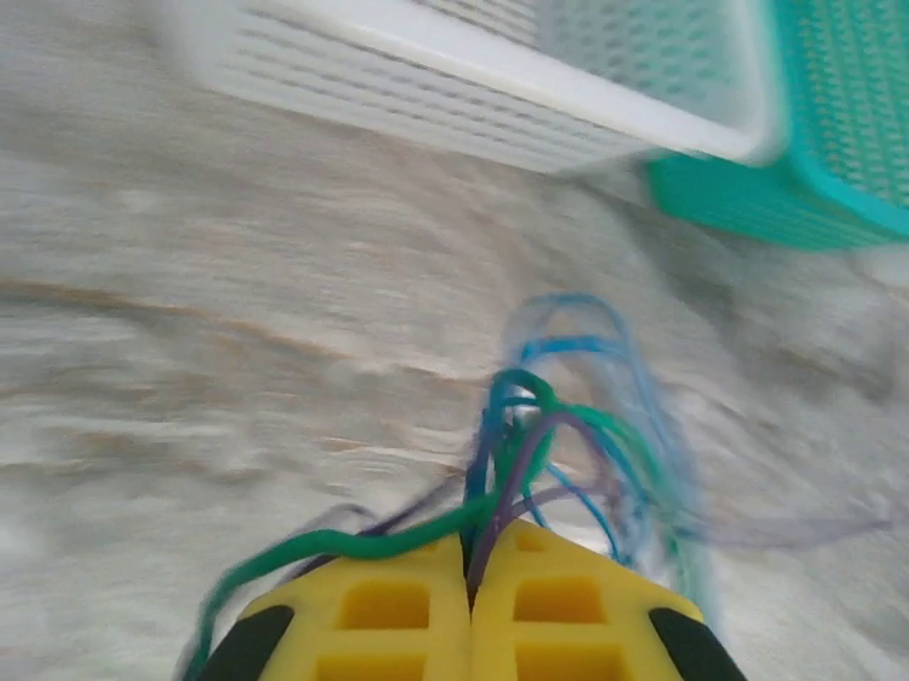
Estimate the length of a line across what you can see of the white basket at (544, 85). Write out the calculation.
Actual size ≈ 23.3 cm
Edges: (206, 86), (769, 86)
Size in the image = 769 - 206 = 563 px
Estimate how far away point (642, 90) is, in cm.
27.5
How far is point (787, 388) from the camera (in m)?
0.396
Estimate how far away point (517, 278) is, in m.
0.284
